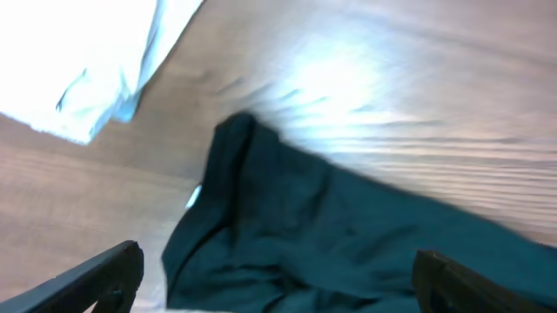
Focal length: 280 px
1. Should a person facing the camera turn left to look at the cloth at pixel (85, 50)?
No
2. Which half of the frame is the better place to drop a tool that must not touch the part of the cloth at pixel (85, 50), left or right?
Right
